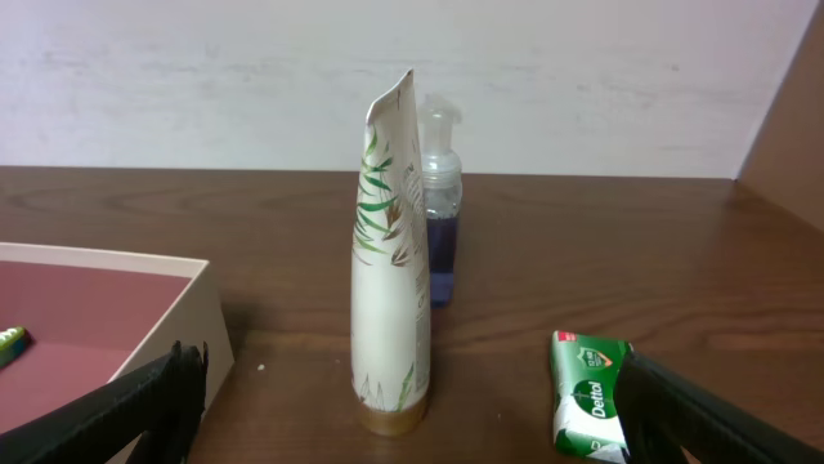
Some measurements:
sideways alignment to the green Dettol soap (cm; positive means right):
12
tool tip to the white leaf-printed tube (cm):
11
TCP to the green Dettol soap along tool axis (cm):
16
